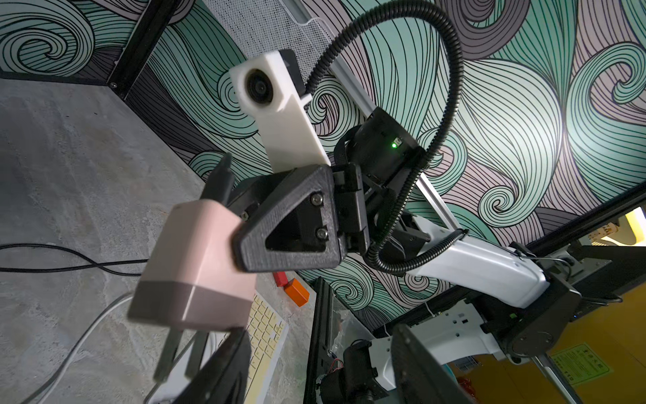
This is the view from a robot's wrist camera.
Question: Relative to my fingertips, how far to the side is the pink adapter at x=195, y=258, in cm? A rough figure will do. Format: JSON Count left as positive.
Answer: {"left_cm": 4}

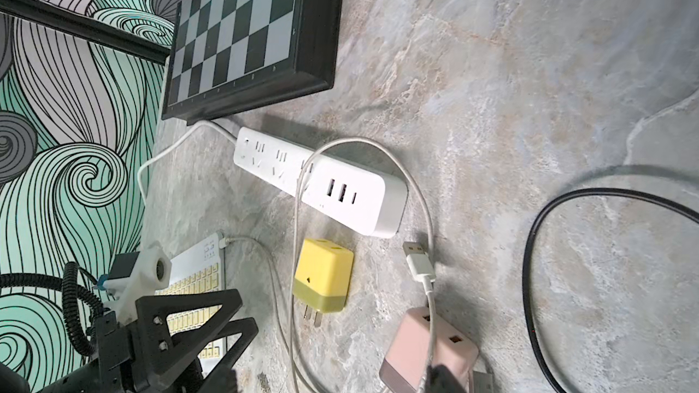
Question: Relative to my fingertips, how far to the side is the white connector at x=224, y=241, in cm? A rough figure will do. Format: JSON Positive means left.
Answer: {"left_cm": 12}

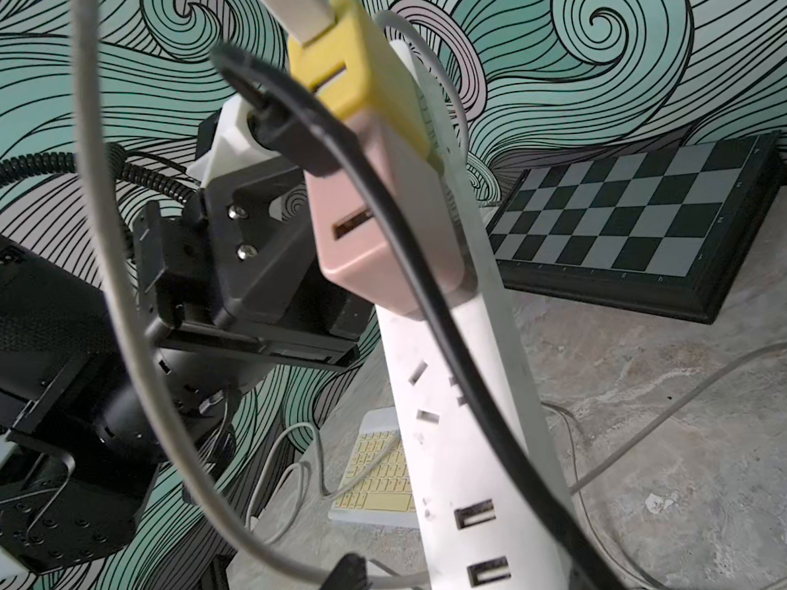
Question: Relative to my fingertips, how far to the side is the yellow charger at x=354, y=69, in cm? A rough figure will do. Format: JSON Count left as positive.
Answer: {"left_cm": 3}

